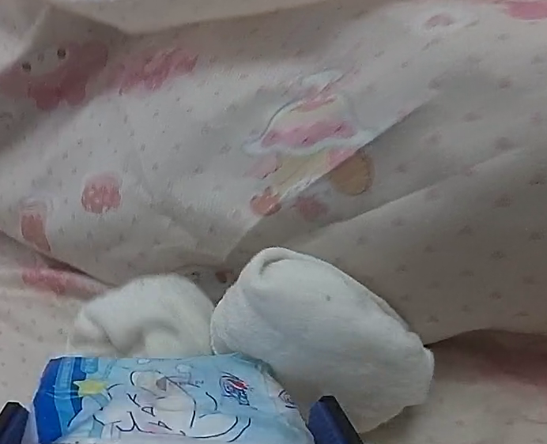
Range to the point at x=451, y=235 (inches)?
5.5
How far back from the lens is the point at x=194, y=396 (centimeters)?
11.9
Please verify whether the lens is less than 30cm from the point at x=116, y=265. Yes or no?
yes
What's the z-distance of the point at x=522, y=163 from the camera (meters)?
0.123
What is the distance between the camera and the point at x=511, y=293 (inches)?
5.6
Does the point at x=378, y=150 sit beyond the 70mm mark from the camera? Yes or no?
yes
